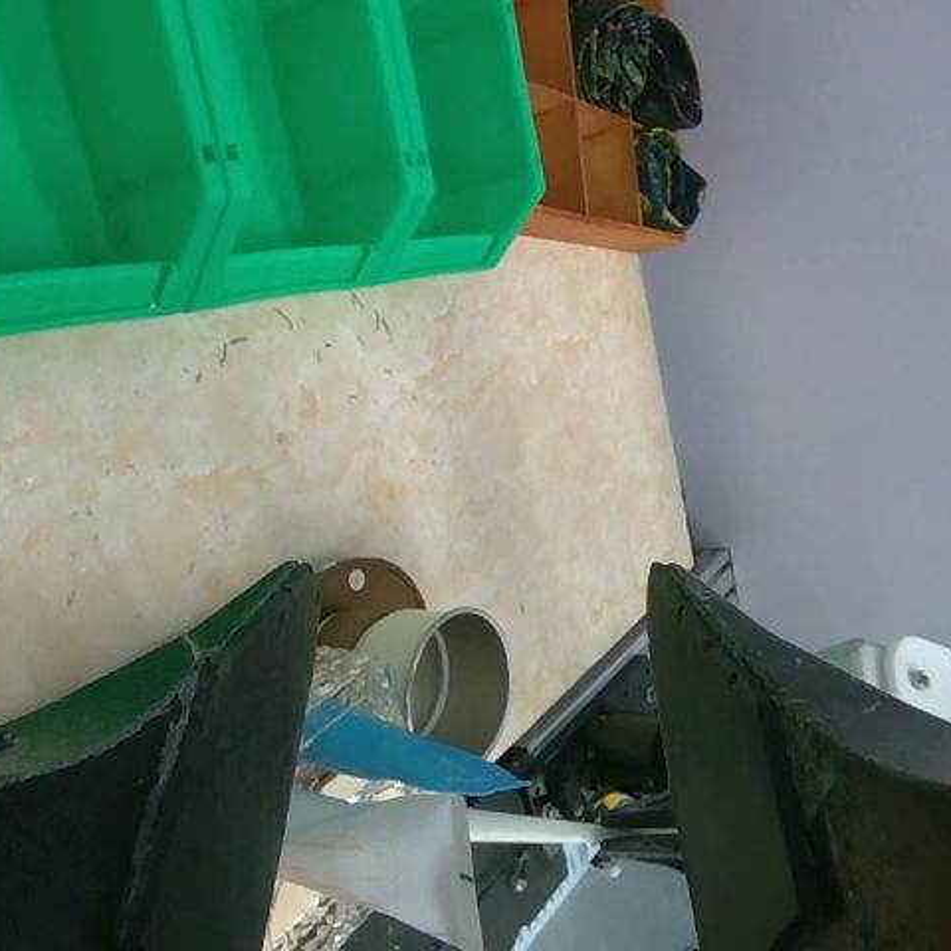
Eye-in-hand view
Moving the gripper 420mm ahead, are its fingertips left short of the green bin seen at column 36, row 100?
[A] No
[B] Yes
[A] No
In which horizontal direction must the green bin seen at column 36, row 100 be translated to be centred in the frame?
[A] left
[B] right
[B] right
